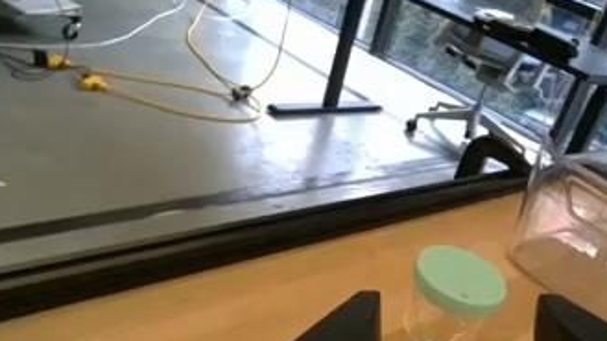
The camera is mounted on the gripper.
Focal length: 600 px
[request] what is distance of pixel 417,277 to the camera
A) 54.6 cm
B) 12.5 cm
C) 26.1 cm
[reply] C
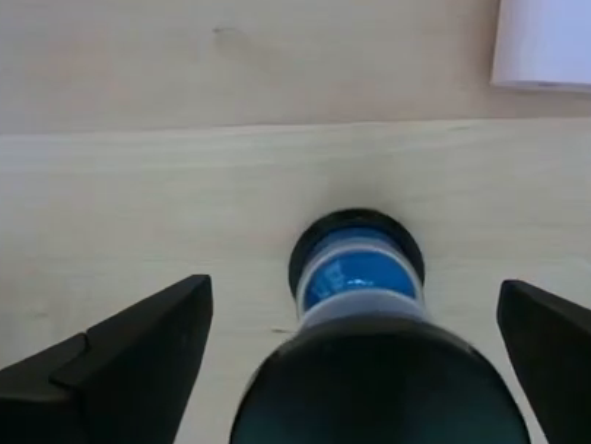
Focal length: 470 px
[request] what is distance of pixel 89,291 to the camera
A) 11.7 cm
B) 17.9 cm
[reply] B
